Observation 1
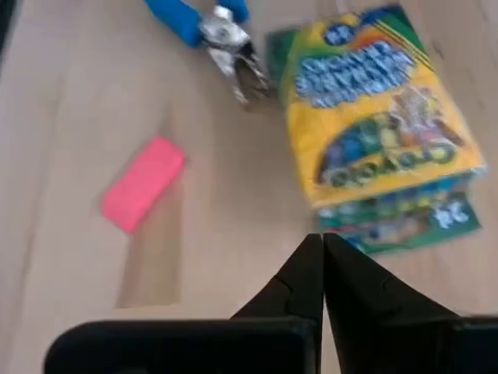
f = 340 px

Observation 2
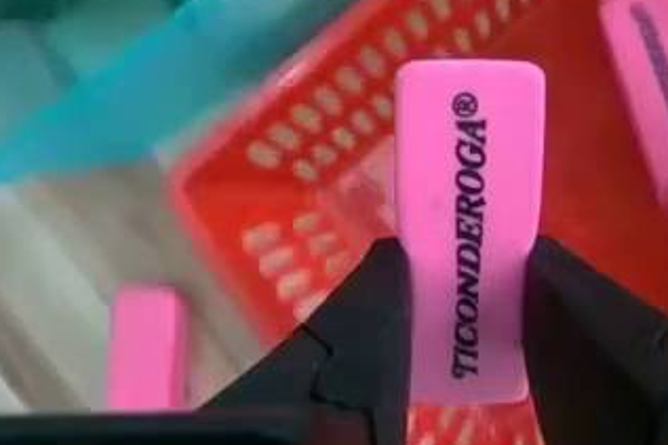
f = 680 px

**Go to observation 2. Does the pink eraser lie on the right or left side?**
right

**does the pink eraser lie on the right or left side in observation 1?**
left

